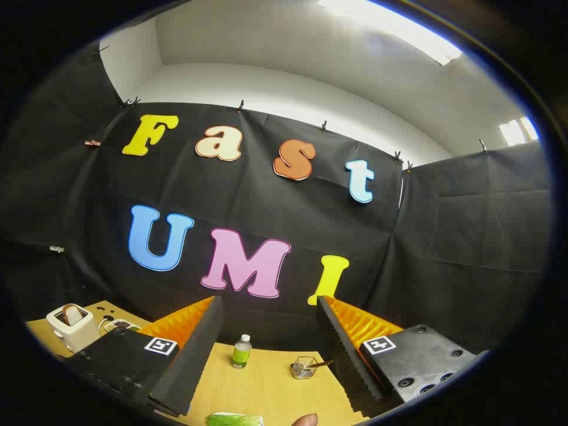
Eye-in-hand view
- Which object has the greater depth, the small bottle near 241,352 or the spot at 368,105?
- The spot at 368,105 is the more distant one.
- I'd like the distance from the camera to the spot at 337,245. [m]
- The depth is 0.915 m.
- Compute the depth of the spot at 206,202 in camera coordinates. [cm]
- 80.4 cm.
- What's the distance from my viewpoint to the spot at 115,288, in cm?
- I'd say 63.2 cm.
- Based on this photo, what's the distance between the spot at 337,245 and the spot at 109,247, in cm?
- My estimate is 115.7 cm.
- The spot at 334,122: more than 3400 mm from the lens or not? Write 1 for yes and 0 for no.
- 0
